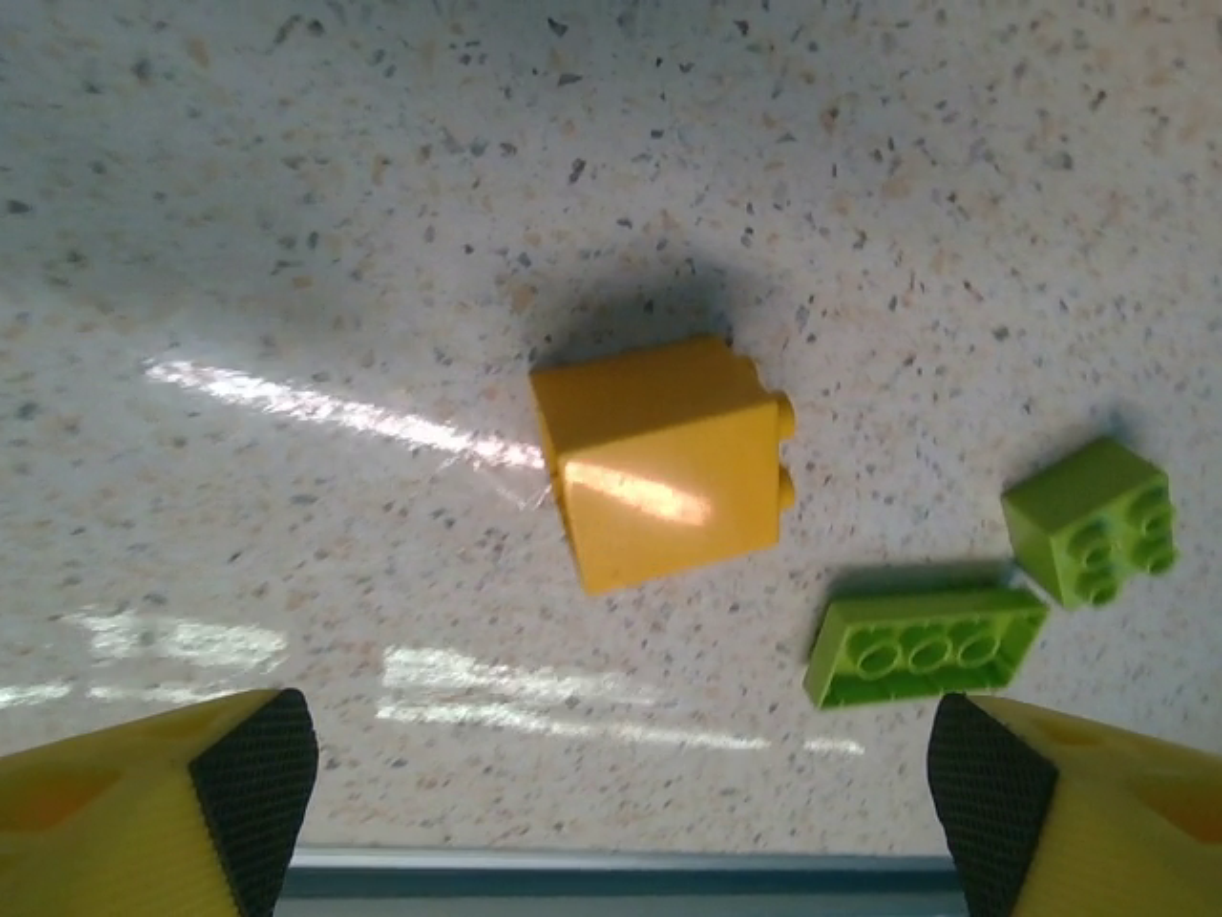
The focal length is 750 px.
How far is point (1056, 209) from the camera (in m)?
0.15
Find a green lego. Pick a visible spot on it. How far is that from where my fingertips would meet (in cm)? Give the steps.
Where the fingertips would meet: at (621, 730), depth ≈ 9.3 cm
Green lego: at (1089, 520), depth ≈ 17.8 cm
Ahead = object depth - fingertip depth = 17.8 - 9.3 = 8.5 cm
Right of the fingertips ≈ 11.5 cm
Down from the fingertips ≈ -1.9 cm
Straight-line distance = sqrt(ahead^2 + right^2 + down^2) = sqrt(8.5^2 + 11.5^2 + (-1.9)^2) = 14.4 cm
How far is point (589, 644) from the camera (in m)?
0.19
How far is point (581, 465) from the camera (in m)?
0.12
